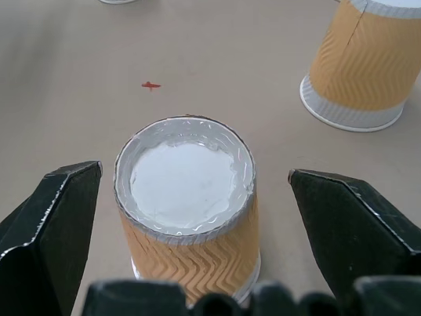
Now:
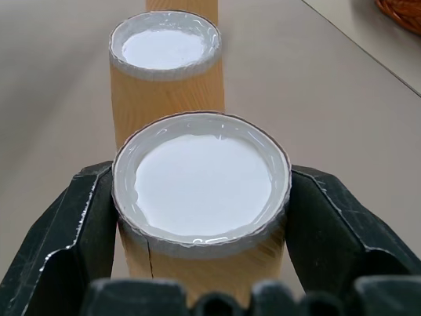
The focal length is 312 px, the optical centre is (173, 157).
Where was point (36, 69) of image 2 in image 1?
[20, 29]
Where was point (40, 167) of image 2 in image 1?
[57, 80]
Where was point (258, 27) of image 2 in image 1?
out of view
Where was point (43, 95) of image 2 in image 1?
[35, 43]
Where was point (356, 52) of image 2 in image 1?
out of view
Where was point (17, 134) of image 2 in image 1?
[29, 68]
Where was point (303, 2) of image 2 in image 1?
out of view
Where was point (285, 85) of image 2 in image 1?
out of view
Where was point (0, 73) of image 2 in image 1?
out of view
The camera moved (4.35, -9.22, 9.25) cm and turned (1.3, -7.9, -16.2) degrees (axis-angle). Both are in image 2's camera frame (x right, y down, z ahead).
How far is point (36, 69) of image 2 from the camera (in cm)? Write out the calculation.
Same point in image 1: (20, 29)
Lens distortion: small
Corrected for the turn = (20, 29) rotated by (-1.3, 7.9, 16.2) degrees = (108, 13)
Parallax in x = 108 - 36 = 72 px
Pixels from centre = 108 - 173 = -65 px
Depth = (focal length * move right - pixels from centre * move ahead) / parallax = (312 * 4.35 - (-65) * 9.25) / 72 = (1357.2 - (-601.25)) / 72 = 1958.45 / 72 = 27.2 cm
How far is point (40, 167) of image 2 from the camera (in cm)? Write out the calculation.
Same point in image 1: (57, 80)
Lens distortion: small
Corrected for the turn = (57, 80) rotated by (-1.3, 7.9, 16.2) degrees = (127, 68)
Parallax in y = 68 - 167 = -99 px
Pixels from centre = 68 - 157 = -89 px
Depth = (focal length * move down - pixels from centre * move ahead) / parallax = (312 * (-9.22) - (-89) * 9.25) / (-99) = (-2876.64 - (-823.25)) / (-99) = -2053.39 / (-99) = 20.7 cm
